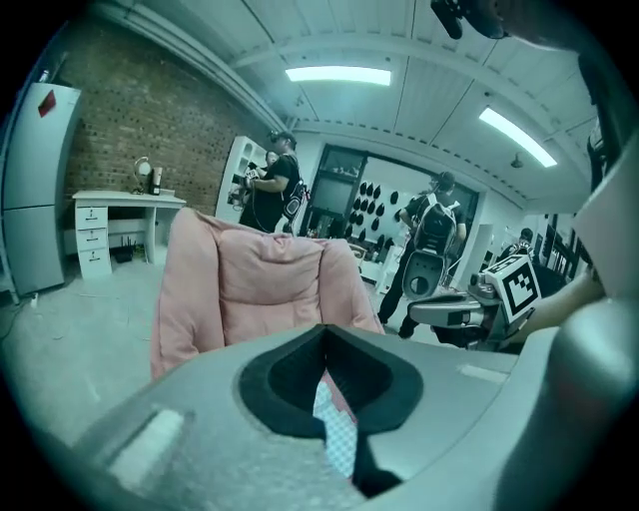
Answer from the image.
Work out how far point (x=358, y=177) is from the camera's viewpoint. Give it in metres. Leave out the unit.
2.931
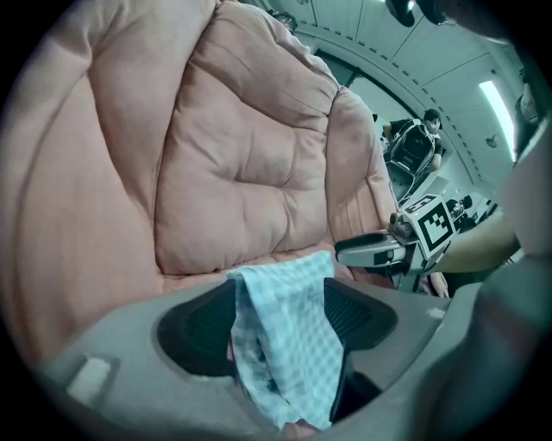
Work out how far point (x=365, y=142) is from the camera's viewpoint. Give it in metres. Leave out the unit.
0.292
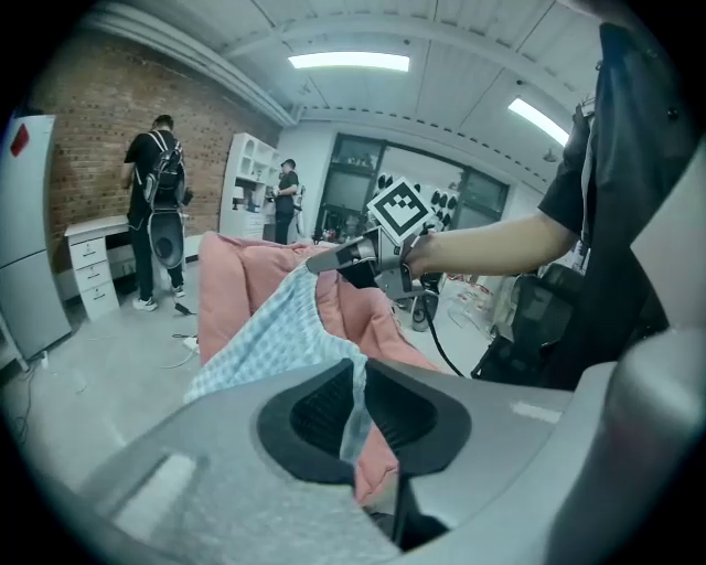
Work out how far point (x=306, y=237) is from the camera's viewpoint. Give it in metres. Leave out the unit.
3.121
